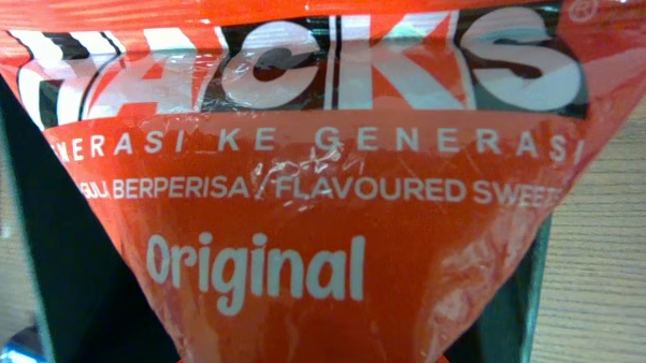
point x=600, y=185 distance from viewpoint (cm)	16.5
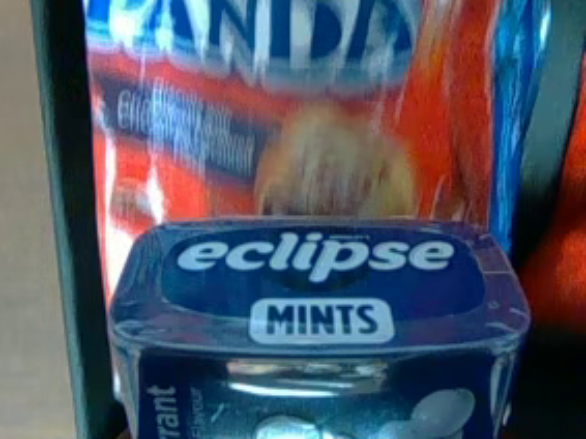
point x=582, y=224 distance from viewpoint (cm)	15.0
